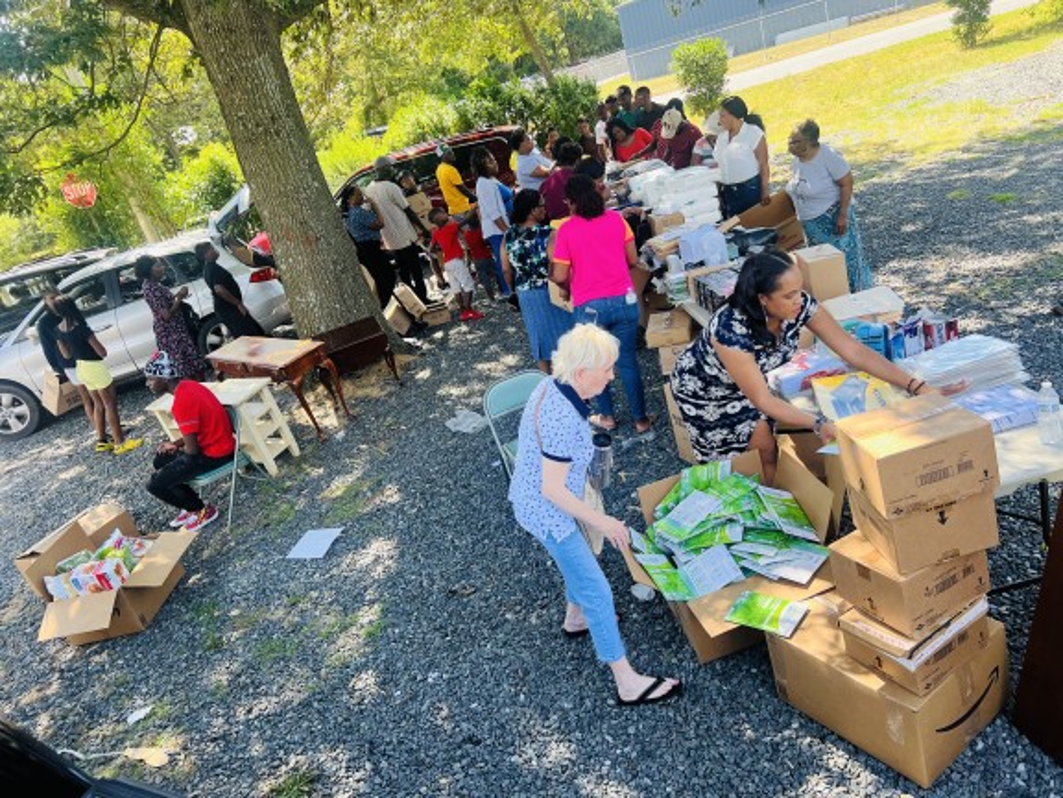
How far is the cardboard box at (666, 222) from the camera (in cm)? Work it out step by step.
Endpoints: (651, 225), (684, 217)
Real size ≈ 28.5 cm
Size in pixels = sqrt((684 - 651)^2 + (225 - 217)^2) = 34 px
Focal length ≈ 750 px
Depth = focal length * real size / size in pixels = 750 * 28.5 / 34 = 628.7 cm
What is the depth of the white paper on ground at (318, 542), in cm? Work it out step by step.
Endpoints: (287, 558), (343, 528)
Real size ≈ 44.8 cm
Size in pixels = sqrt((343 - 287)^2 + (558 - 528)^2) = 64 px
Depth = focal length * real size / size in pixels = 750 * 44.8 / 64 = 525.0 cm
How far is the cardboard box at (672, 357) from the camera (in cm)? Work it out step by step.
Endpoints: (683, 343), (663, 375)
Real size ≈ 27.9 cm
Size in pixels = sqrt((683 - 663)^2 + (375 - 343)^2) = 38 px
Depth = focal length * real size / size in pixels = 750 * 27.9 / 38 = 550.7 cm
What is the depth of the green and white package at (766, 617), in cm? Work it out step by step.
Endpoints: (733, 603), (802, 623)
Real size ≈ 29.6 cm
Size in pixels = sqrt((802 - 733)^2 + (623 - 603)^2) = 72 px
Depth = focal length * real size / size in pixels = 750 * 29.6 / 72 = 308.3 cm
